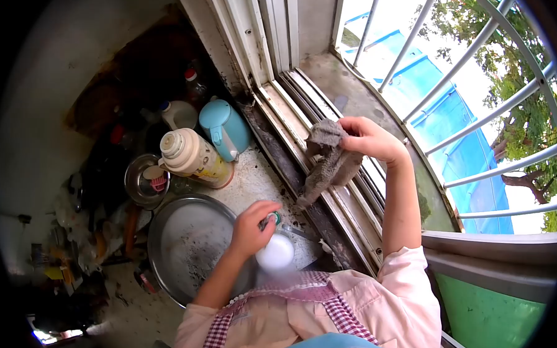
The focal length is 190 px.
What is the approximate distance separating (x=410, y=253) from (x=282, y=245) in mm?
322

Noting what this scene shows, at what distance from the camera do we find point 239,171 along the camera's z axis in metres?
0.693

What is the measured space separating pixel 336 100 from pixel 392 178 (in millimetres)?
329

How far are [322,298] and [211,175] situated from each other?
44.7cm

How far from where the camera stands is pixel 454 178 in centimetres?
57.5

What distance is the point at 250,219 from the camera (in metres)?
0.333

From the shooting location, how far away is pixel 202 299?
0.321m

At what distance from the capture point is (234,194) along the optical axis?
2.220ft

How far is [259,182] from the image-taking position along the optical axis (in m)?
0.673

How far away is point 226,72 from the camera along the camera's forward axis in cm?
44.4

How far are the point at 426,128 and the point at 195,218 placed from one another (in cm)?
98.8

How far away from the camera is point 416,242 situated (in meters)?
0.256

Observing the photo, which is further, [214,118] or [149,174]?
[149,174]

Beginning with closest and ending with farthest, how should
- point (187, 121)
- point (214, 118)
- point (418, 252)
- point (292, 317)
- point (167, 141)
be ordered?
1. point (292, 317)
2. point (418, 252)
3. point (167, 141)
4. point (214, 118)
5. point (187, 121)

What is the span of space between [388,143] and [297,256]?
49.9 cm

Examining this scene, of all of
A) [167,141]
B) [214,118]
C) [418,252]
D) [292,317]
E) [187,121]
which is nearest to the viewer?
[292,317]

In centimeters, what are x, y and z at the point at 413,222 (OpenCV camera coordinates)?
(23.2, 8.2, 25.8)

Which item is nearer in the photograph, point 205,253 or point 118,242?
point 205,253

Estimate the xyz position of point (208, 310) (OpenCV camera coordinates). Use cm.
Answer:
(-13.1, 24.9, 26.7)

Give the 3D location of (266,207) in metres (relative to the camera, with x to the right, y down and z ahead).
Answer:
(-0.021, 0.061, 0.349)

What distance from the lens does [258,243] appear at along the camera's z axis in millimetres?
332

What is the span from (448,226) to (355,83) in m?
0.552

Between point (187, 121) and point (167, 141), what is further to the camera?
point (187, 121)
